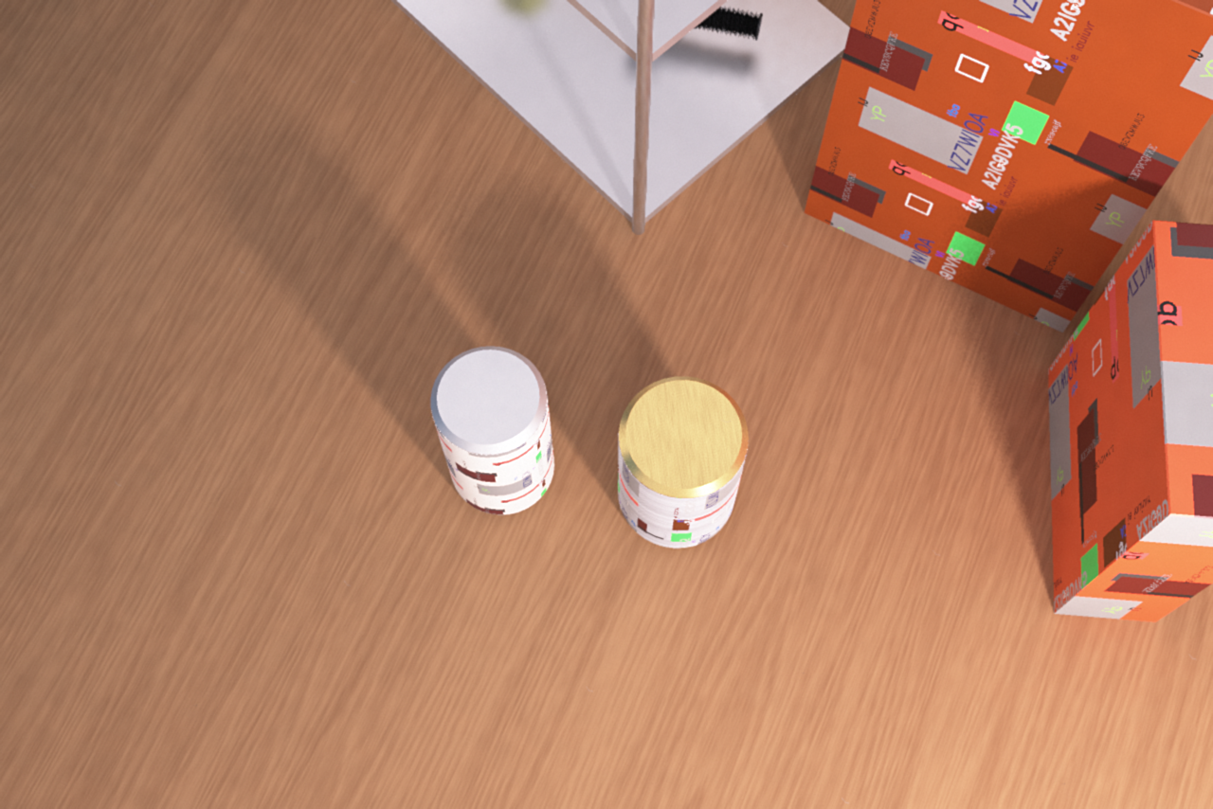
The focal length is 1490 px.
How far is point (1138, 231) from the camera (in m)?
1.018
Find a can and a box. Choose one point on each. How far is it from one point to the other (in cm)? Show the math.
Can: pixel (680, 460), depth ≈ 84.2 cm
Box: pixel (1137, 435), depth ≈ 78.8 cm
Offset across the image ≈ 23.9 cm
Depth offset = 84.2 - 78.8 = 5.4 cm
Distance = √(offset across the image² + depth offset²) = √(23.9² + 5.4²) = 24.5 cm
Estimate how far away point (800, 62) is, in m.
1.059
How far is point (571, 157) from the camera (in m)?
1.031
